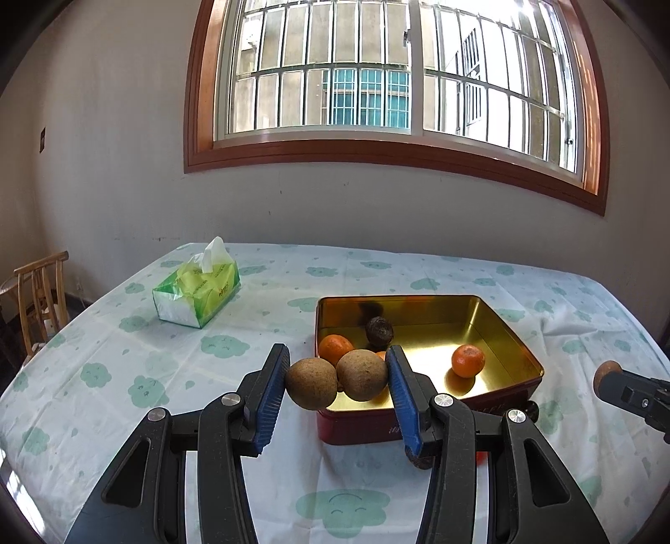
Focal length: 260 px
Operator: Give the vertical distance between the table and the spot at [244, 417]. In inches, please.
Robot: 5.6 inches
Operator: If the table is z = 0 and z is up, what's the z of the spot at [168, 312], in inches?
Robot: 0.7 inches
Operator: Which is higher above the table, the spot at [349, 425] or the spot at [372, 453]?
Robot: the spot at [349, 425]
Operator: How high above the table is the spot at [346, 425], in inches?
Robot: 1.4 inches
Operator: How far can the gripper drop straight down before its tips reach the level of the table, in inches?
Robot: 4.9 inches
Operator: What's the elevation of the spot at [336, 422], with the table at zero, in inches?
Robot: 1.6 inches
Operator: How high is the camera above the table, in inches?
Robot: 8.5 inches
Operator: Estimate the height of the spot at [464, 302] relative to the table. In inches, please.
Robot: 1.5 inches
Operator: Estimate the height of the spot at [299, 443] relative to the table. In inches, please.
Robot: 0.0 inches
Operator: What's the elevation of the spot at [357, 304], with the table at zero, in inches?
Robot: 1.5 inches
